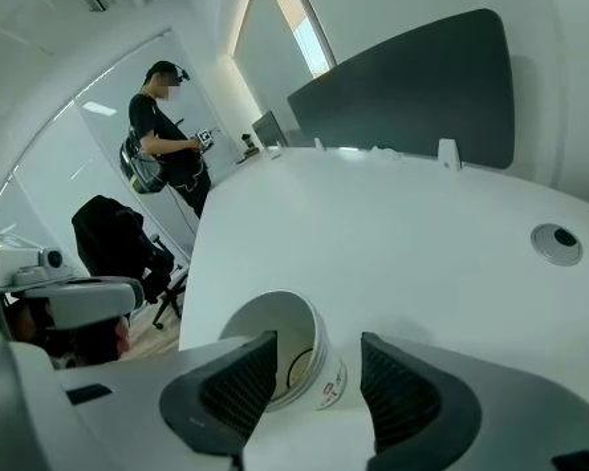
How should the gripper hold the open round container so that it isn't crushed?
Grip its sides gently
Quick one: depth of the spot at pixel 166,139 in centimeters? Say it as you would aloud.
one hundred nine centimetres
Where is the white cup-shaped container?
It is on the white table, near the gripper's jaws.
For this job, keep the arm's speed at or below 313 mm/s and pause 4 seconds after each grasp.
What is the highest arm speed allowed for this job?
The highest arm speed allowed is 313 mm/s.
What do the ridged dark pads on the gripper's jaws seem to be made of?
Rubber or soft plastic
